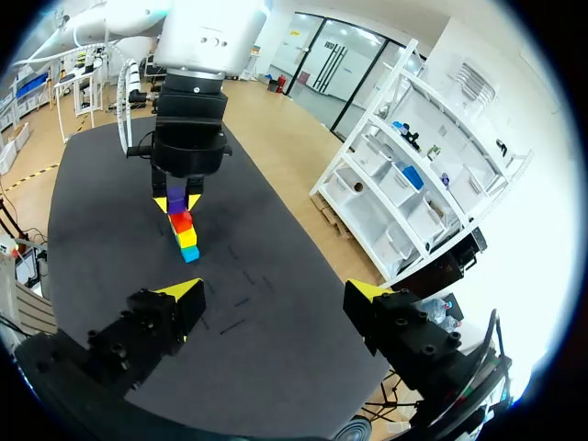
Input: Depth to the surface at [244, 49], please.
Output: 12.3 cm
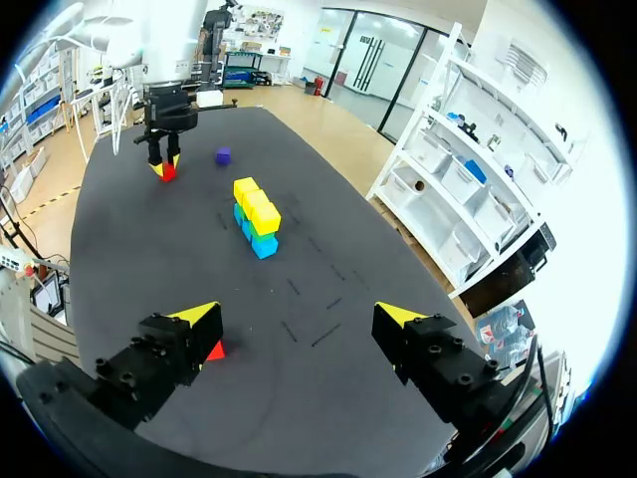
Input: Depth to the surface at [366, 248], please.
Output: 41.6 cm
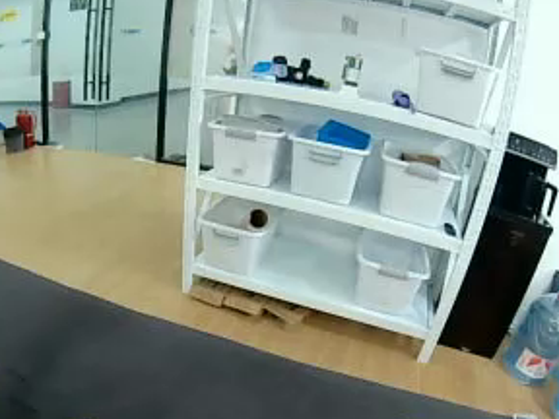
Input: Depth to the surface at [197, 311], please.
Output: 174.6 cm
